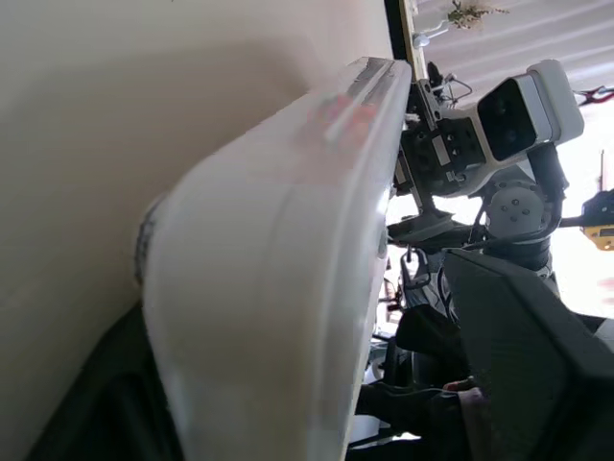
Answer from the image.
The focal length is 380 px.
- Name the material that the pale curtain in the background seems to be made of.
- fabric
- From the camera, how far is the spot at (552, 127), in inches?
- 8.3 inches
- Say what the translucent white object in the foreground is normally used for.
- holding or storing things
- I need to know: is the point at (277, 289) over 4 inches from the camera? (yes/no)
- no
- So how far is the spot at (323, 303) from the point at (277, 289), in inches?
- 0.3 inches
- Give me the range from the camera to the spot at (433, 118). In inches, please.
- 9.6 inches
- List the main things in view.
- translucent white container, robot equipment, dark gripper part, pale surface, curtain, plant
